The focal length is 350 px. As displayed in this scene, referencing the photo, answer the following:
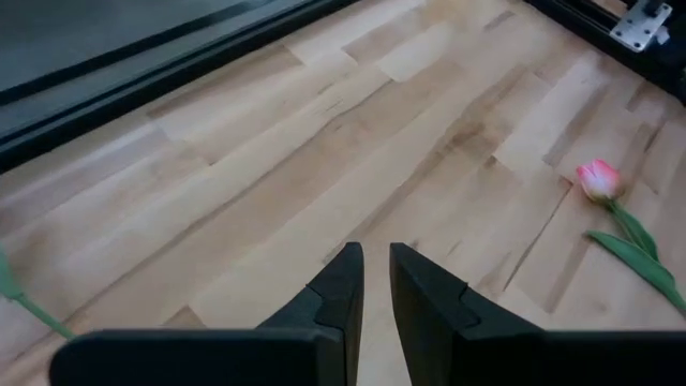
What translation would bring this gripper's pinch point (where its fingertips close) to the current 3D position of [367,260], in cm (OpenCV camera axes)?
(0.8, 3.5, 18.6)

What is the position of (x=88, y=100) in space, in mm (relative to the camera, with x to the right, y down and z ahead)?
(-226, -84, 302)

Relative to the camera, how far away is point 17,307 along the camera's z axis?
9.25 inches

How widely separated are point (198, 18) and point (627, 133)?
1.744 m

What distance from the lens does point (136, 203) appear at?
0.284 metres

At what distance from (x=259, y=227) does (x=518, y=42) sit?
0.453 m

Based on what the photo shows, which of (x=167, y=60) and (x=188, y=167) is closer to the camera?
(x=188, y=167)

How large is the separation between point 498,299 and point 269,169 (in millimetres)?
234

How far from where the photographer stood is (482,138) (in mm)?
390

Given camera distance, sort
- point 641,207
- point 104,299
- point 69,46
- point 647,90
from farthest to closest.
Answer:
point 69,46, point 647,90, point 641,207, point 104,299

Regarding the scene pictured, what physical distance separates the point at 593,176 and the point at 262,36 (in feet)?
1.278

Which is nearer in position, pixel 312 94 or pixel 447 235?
pixel 447 235

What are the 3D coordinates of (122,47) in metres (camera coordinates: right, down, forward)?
(-0.943, -0.627, 1.450)

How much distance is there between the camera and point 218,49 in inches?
14.34

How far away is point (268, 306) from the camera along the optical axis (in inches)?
10.38

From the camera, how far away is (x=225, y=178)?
31.0 centimetres

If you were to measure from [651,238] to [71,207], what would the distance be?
531 mm

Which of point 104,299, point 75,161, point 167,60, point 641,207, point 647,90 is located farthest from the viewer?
point 647,90

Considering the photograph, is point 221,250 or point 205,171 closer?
point 221,250

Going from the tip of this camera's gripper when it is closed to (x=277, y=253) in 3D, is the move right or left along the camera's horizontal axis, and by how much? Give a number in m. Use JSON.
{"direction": "left", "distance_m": 0.067}

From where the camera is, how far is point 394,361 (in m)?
0.260

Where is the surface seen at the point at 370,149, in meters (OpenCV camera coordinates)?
(0.025, -0.047, 0.354)

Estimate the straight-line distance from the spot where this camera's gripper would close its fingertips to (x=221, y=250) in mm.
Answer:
203

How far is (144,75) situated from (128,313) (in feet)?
0.710

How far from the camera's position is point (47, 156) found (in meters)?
0.290

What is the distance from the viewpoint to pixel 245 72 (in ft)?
1.229

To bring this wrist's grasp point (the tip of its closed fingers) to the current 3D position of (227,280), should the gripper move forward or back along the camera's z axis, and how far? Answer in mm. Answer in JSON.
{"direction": "forward", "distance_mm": 158}
